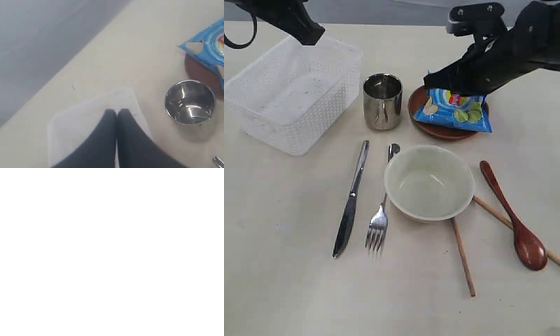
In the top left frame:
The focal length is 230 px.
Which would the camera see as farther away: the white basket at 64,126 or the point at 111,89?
the point at 111,89
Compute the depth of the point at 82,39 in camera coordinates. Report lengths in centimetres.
approx. 58.6 cm
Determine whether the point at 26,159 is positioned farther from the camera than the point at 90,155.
yes
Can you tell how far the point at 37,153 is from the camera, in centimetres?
approx. 46.6 cm
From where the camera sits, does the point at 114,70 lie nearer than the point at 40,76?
yes
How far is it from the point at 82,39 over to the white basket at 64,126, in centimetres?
approx. 27.4 cm
